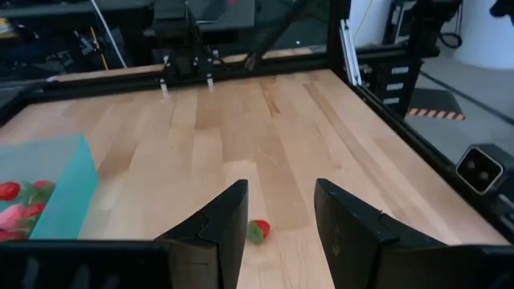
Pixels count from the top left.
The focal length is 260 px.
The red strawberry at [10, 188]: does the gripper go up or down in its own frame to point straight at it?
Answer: down
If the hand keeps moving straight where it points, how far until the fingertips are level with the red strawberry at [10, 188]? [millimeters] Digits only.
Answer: 210
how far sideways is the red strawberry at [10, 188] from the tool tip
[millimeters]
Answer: left: 347
